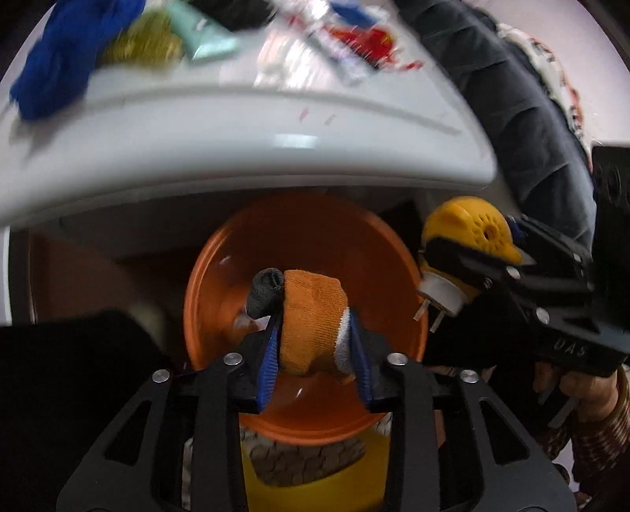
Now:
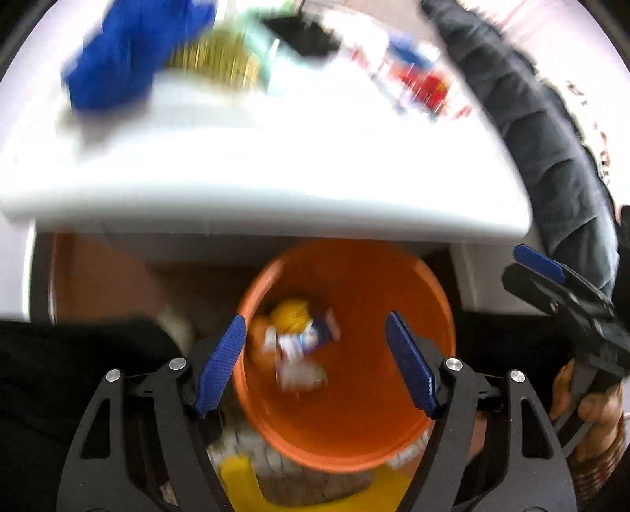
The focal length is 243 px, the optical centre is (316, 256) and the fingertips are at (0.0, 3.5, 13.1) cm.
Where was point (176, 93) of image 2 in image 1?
[110, 88]
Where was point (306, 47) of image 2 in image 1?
[234, 22]
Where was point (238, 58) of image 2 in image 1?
[165, 43]
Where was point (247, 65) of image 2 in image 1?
[174, 48]
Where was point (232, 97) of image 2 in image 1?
[163, 80]
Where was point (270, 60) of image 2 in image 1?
[197, 39]
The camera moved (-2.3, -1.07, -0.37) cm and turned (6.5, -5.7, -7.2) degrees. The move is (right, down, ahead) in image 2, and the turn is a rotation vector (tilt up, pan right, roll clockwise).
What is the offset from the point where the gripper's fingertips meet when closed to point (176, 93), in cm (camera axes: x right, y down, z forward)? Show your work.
Same point in image 1: (110, 88)
Lens distortion: too large to triangulate
Depth ≈ 12.8 cm
Right of the camera ≈ -10.5 cm
Down from the camera ≈ -12.1 cm
Offset = (right, down, depth) - fingertips = (-10.5, -12.1, 12.8) - (0.0, 3.5, 13.1) = (-10.5, -15.6, -0.3) cm
Between the fingers? no
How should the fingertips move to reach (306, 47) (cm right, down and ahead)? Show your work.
Same point in image 1: (234, 22)
Lens distortion: too large to triangulate
Depth ≈ 16.4 cm
Right of the camera ≈ -1.0 cm
Down from the camera ≈ -19.5 cm
Offset = (right, down, depth) - fingertips = (-1.0, -19.5, 16.4) - (0.0, 3.5, 13.1) = (-1.0, -23.0, 3.3) cm
Between the fingers? no
